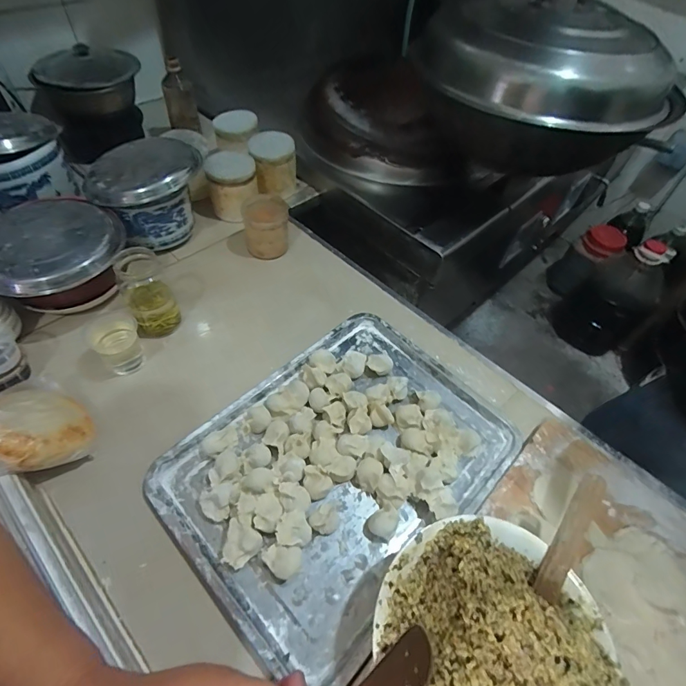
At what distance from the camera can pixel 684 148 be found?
1.605 m

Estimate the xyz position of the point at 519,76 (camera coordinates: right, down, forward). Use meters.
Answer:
(0.313, -0.472, 0.716)

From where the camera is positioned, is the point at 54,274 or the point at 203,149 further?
the point at 203,149

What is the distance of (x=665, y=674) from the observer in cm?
42.2

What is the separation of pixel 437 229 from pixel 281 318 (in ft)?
1.192

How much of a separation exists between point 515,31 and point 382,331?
598 millimetres

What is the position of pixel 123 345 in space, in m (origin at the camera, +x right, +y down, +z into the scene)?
(-0.313, 0.004, 0.578)

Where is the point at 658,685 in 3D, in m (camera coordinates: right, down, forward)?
(0.324, 0.352, 0.416)

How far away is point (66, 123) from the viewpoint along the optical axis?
830 mm

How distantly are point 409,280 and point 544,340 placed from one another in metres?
1.088

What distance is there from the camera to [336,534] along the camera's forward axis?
50.2cm

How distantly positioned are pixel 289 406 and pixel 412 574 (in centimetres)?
26.8

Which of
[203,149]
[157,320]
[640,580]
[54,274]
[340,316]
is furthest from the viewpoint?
[203,149]

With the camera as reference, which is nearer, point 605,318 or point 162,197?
point 162,197

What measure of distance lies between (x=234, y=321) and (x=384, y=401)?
30.4cm

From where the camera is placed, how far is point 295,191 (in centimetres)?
92.6

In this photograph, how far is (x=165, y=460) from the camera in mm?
524

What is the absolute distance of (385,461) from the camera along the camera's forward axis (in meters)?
0.538

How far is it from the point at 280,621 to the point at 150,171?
27.13 inches

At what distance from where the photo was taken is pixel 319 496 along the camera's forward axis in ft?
1.694

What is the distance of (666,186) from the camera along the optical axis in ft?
5.658

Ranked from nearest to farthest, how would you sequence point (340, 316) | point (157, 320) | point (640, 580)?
point (640, 580) < point (157, 320) < point (340, 316)

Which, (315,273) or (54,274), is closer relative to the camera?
(54,274)
